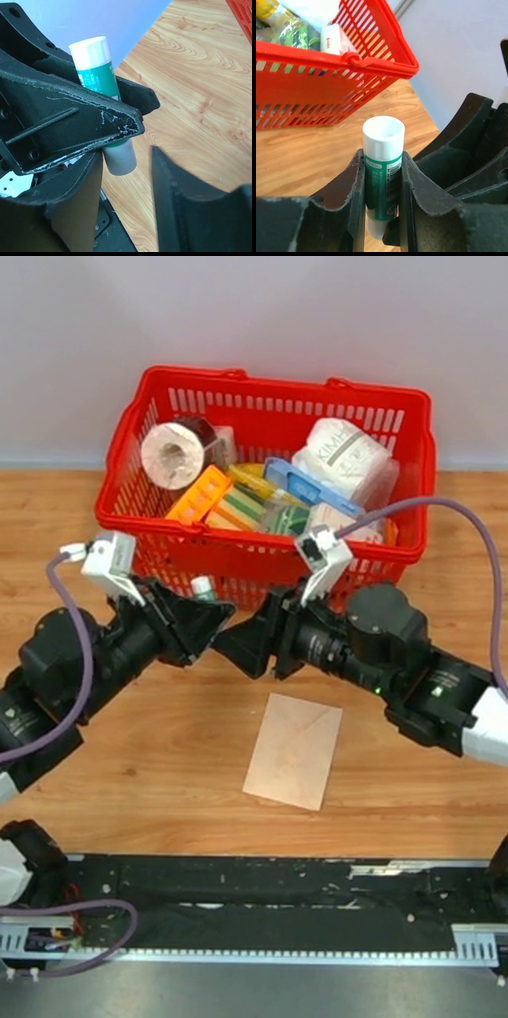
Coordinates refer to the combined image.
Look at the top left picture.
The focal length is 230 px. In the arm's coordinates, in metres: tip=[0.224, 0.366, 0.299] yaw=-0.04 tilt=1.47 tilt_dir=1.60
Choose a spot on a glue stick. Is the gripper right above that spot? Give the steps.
Glue stick: at (120, 158)
Spot straight below the gripper: (117, 152)
Offset right in the picture: about 0.008 m
Offset up in the picture: about -0.009 m
Picture right, in the arm's axes = (cos(yaw), sin(yaw)) = (cos(-0.04), sin(-0.04)) = (0.999, -0.040)
Picture up, in the arm's axes = (-sin(yaw), cos(yaw)) = (0.040, 0.999)
Move = offset right * picture right + offset up * picture up = 0.008 * (0.999, -0.040) + (-0.009) * (0.040, 0.999) = (0.008, -0.009) m
Goal = tip + move = (0.224, 0.366) + (0.008, -0.009) = (0.232, 0.357) m
Length of the move = sqrt(0.008^2 + (-0.009)^2) = 0.012 m
Lined up (within 0.02 m)? 0.012 < 0.02, so yes
